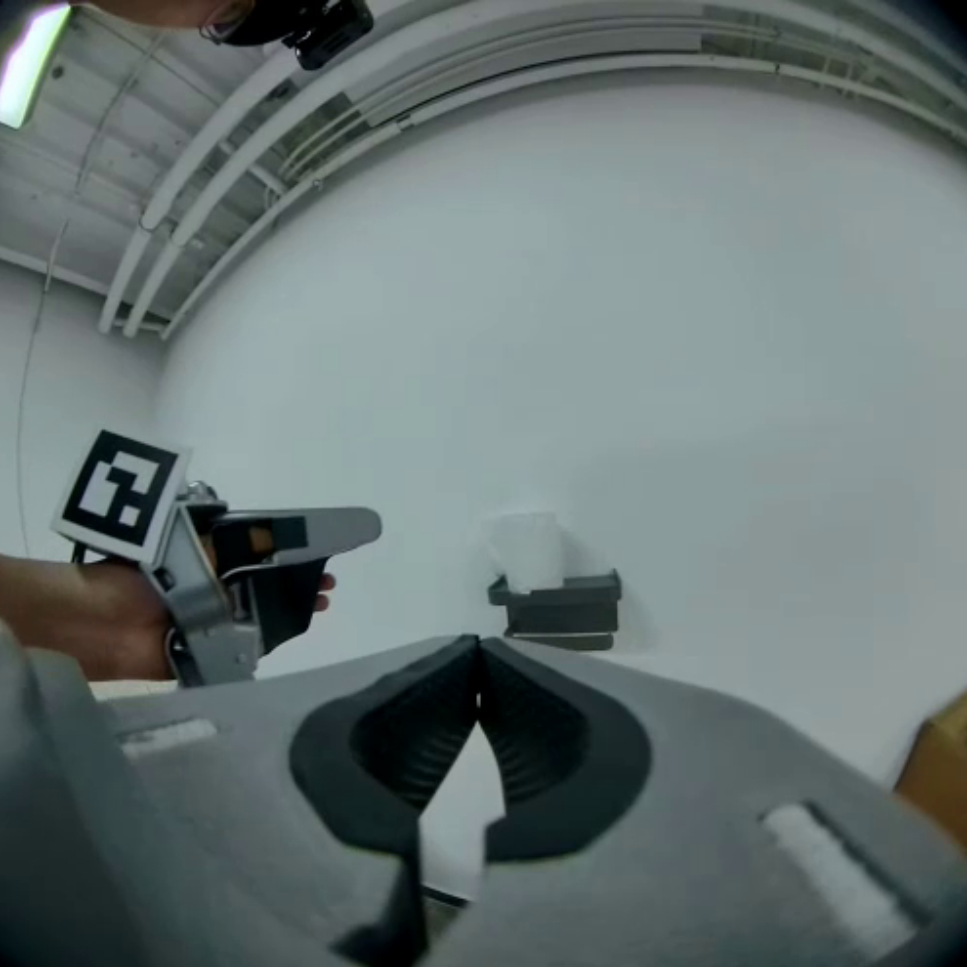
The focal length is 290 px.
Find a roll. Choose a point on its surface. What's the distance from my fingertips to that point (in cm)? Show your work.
Where the fingertips would meet: at (451, 633), depth ≈ 10.7 cm
Roll: at (526, 544), depth ≈ 39.5 cm
Forward = object depth - fingertip depth = 39.5 - 10.7 = 28.8 cm
Right of the fingertips ≈ 8.4 cm
Down from the fingertips ≈ 1.5 cm
Total distance = √(forward² + right² + down²) = √(28.8² + 8.4² + 1.5²) = 30.0 cm
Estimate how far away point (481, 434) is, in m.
0.50
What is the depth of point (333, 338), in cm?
66.5
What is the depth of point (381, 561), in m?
0.56
